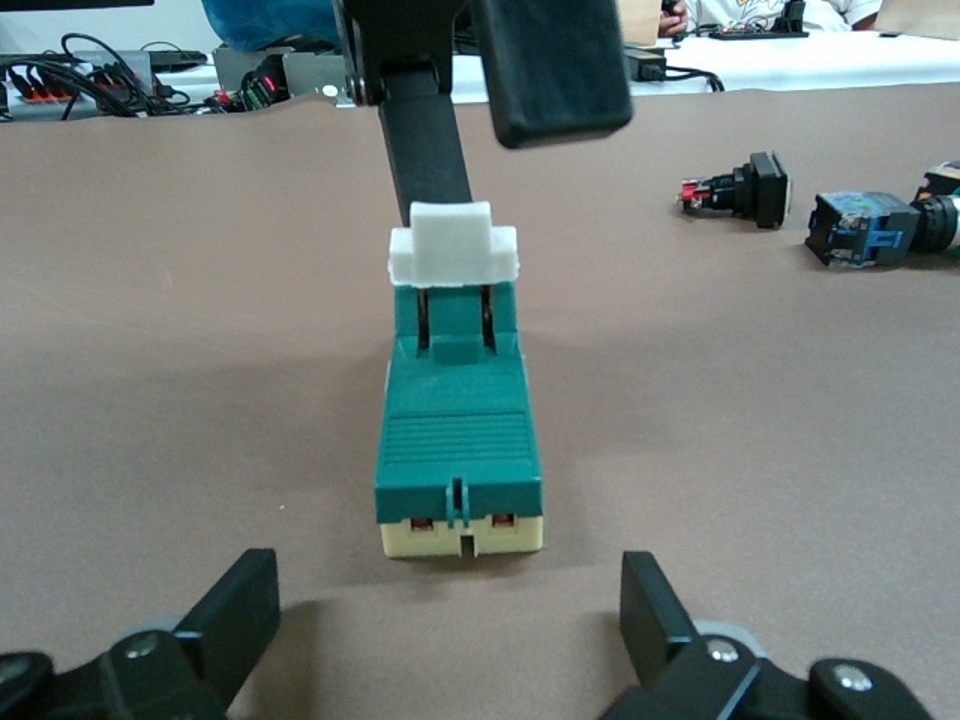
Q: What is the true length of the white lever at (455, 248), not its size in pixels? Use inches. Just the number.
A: 1.6
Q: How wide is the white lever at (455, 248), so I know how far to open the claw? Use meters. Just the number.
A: 0.026
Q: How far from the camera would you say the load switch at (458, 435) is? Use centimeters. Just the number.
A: 15.9
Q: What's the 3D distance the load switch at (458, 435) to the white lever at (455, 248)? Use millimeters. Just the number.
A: 61
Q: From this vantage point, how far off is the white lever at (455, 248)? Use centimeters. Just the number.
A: 18.3
